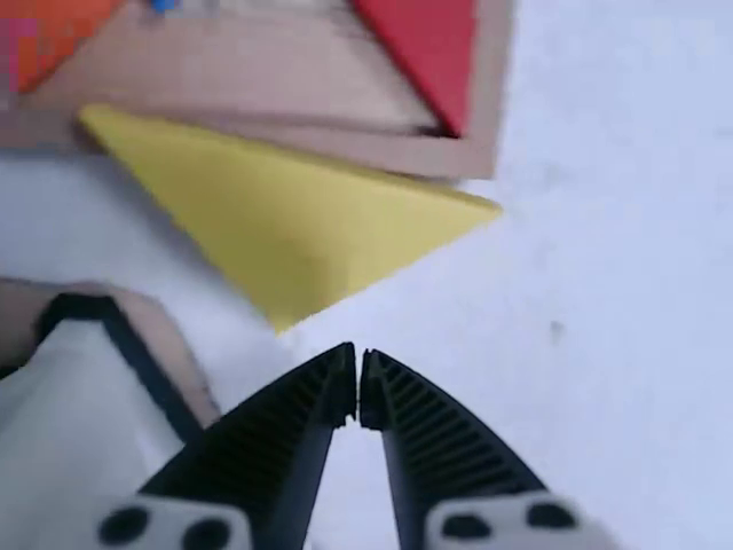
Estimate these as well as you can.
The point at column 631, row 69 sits 0.148 metres from the camera.
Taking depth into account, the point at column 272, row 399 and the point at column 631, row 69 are 0.133 metres apart.
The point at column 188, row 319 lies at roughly 0.156 metres from the camera.
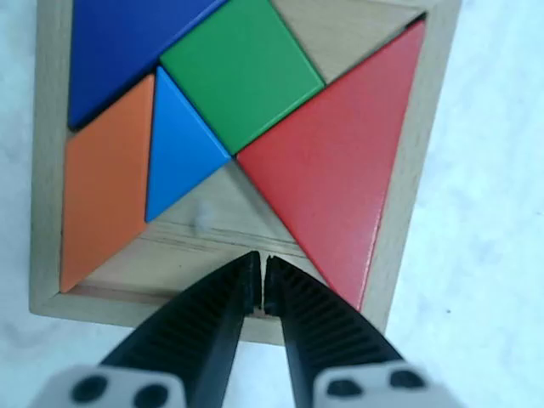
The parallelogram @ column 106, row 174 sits 0.129 metres from the camera.
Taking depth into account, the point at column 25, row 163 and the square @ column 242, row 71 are 0.077 metres apart.
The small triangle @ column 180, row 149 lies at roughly 0.128 metres from the camera.
